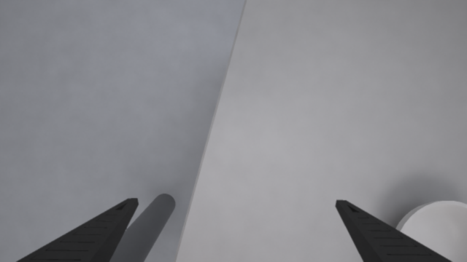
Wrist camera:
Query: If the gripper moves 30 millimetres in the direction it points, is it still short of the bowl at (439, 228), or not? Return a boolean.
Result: True
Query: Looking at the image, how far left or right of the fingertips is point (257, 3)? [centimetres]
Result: right 1.8
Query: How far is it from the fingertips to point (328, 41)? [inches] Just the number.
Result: 6.7
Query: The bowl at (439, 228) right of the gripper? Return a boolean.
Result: True
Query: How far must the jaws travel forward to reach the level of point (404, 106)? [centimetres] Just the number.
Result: 10.8
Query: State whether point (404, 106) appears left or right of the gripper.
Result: right
